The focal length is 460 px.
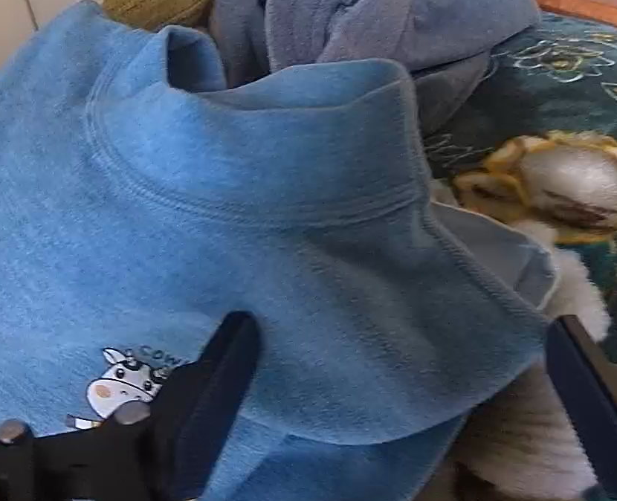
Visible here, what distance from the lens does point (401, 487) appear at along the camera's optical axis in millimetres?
118

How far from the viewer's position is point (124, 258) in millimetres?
113

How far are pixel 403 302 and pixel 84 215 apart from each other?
0.088m

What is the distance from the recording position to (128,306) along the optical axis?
0.376 ft

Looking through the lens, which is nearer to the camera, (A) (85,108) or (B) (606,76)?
(A) (85,108)

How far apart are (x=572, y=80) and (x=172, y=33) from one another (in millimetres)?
250

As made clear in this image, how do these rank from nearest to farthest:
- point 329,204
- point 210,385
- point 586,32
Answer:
1. point 210,385
2. point 329,204
3. point 586,32

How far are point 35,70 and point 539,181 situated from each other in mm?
220

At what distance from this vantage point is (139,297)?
4.49 inches

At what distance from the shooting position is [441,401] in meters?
0.114

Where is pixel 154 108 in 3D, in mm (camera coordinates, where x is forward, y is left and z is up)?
(112, 42, 36)

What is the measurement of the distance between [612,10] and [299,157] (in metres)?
0.447

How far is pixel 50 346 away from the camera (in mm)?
116

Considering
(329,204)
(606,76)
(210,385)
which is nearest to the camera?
(210,385)

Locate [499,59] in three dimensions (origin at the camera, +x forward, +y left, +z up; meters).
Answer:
(0.292, -0.137, 0.140)

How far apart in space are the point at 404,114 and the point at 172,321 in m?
0.080

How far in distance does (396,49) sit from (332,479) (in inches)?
8.40

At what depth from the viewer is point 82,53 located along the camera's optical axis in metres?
0.139

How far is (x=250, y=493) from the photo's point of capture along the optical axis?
130mm

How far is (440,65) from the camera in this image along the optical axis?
0.255 meters

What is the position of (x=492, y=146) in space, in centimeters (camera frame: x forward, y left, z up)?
(22.1, -9.6, 5.4)

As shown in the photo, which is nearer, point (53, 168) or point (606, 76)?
point (53, 168)

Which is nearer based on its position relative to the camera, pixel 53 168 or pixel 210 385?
pixel 210 385
